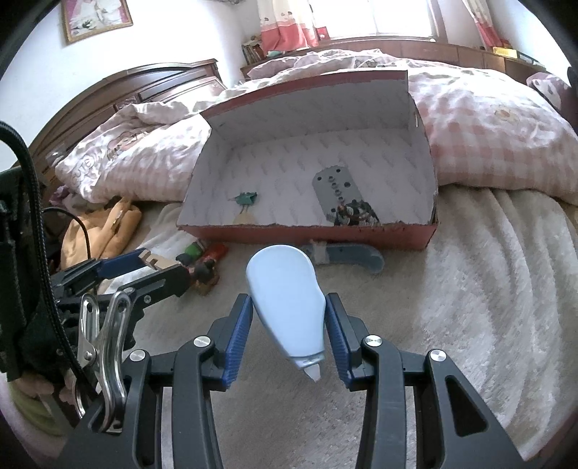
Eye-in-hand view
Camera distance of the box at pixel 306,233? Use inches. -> 7.5 in
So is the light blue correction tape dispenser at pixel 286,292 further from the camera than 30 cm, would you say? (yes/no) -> no
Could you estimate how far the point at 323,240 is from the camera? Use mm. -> 195 mm
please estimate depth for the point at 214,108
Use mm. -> 250 mm
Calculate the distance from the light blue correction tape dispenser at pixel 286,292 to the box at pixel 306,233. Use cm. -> 8.4 cm
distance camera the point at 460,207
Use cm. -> 19.1 cm
